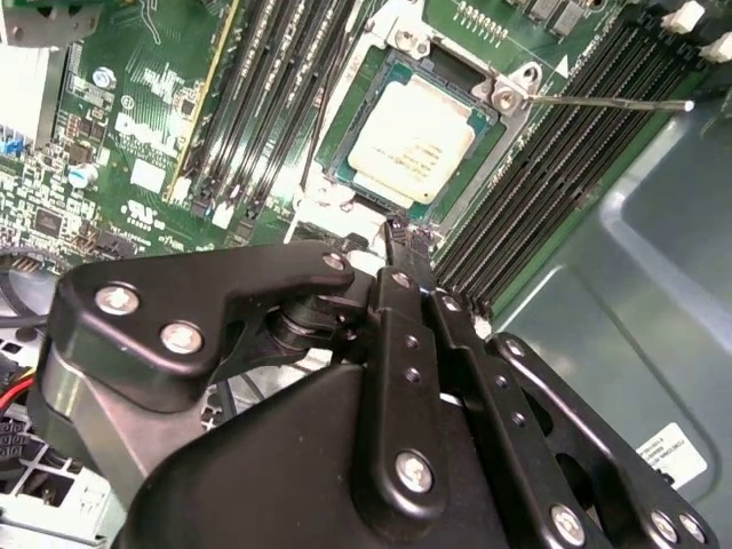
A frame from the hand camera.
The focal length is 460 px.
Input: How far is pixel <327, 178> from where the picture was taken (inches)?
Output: That's 7.8 in.
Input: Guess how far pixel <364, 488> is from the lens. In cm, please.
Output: It's 6.2 cm away.
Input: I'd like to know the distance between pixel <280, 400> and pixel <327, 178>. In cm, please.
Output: Roughly 13.7 cm in a straight line.
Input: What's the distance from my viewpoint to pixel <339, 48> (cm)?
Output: Around 17.3 cm.
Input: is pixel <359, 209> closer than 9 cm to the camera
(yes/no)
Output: No.
